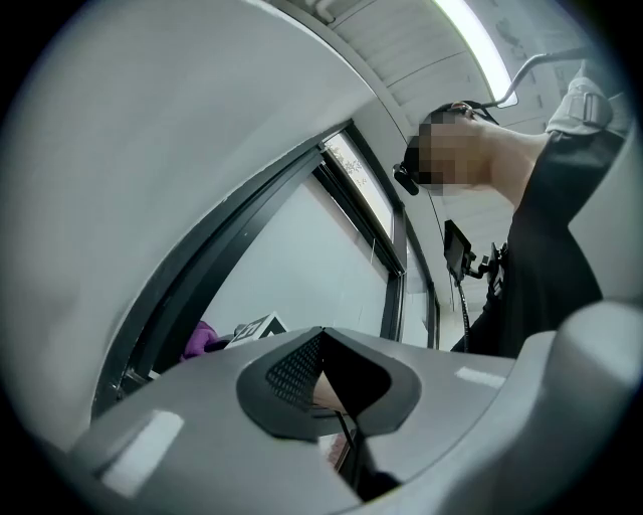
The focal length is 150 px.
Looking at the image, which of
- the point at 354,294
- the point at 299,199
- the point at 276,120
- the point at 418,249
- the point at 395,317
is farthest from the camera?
the point at 418,249

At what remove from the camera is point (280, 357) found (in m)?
0.066

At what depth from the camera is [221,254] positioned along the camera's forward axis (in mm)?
244

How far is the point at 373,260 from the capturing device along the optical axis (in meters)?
0.870

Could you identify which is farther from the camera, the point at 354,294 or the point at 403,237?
the point at 403,237

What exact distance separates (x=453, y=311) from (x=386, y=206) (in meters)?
3.451

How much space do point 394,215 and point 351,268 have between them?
42.15 inches

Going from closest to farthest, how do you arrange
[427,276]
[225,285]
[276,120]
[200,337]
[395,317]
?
[276,120] < [200,337] < [225,285] < [395,317] < [427,276]

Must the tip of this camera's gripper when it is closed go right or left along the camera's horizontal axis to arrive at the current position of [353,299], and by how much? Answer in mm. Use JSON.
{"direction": "right", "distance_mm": 130}

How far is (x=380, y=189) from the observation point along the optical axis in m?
1.423

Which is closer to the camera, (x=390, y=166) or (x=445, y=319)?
(x=390, y=166)

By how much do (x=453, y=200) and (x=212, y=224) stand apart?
84.86 inches

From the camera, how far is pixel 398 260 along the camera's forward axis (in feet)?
2.863

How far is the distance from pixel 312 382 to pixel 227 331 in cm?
28.8

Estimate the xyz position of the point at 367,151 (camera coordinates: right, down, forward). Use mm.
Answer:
(421, -986, 1228)

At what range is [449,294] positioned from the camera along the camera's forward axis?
2.670m

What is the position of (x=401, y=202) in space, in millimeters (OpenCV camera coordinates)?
(892, -608, 1549)

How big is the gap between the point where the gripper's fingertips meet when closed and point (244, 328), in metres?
0.176

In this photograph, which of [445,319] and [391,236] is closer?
[391,236]

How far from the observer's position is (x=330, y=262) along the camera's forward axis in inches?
23.04

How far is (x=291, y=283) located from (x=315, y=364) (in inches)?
14.06

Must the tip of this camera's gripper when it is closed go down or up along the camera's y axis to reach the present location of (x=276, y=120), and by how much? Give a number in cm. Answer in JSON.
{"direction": "up", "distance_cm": 23.3}

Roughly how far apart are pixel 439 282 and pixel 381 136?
272.2 centimetres

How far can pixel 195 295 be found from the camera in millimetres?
202

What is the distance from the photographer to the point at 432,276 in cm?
243.8

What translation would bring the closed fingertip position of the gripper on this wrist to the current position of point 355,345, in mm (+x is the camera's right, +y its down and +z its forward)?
(11, -3, -32)

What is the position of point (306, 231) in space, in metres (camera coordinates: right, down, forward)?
(-0.053, -0.086, 0.521)
